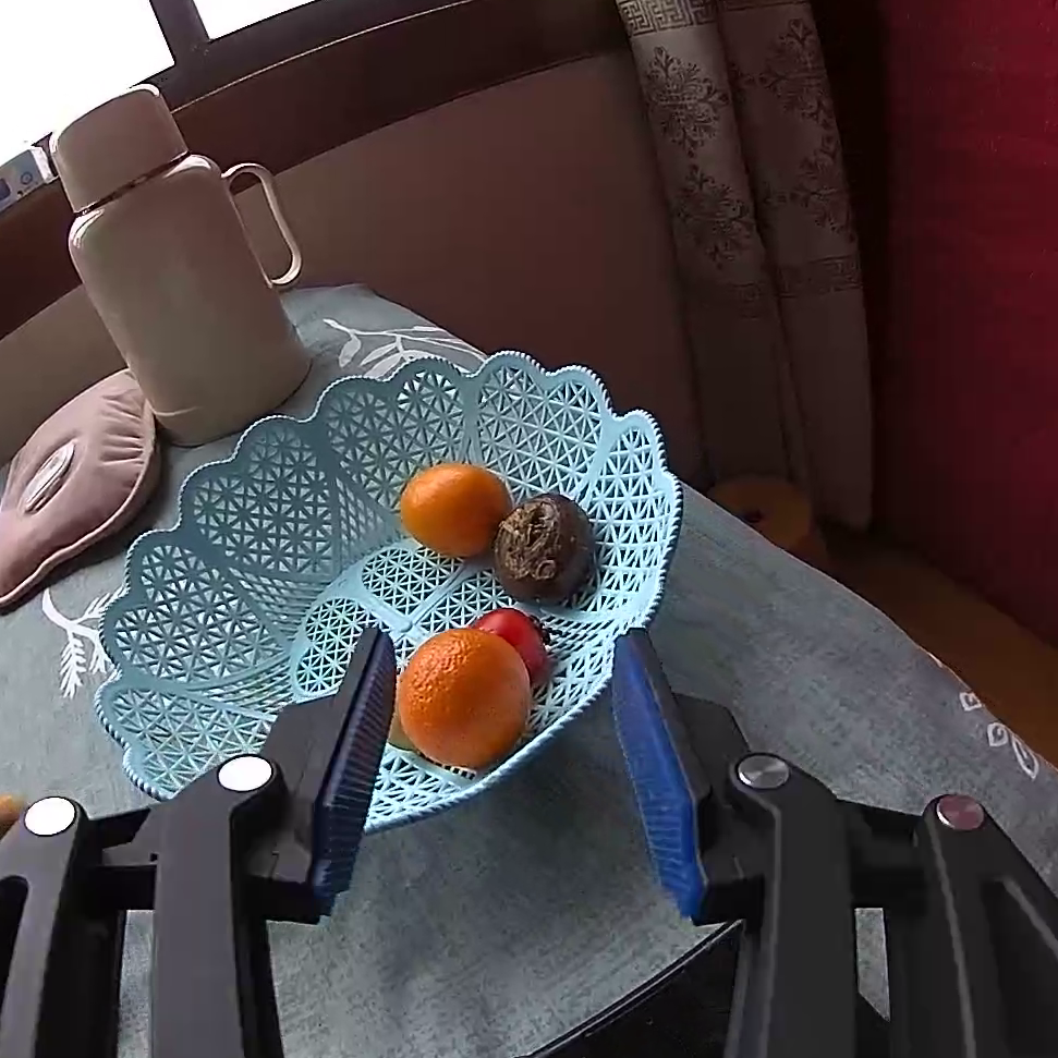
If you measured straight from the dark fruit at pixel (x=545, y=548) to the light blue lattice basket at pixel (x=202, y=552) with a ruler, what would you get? ~15.4 centimetres
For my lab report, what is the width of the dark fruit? About 3.8 centimetres, judging by the image.
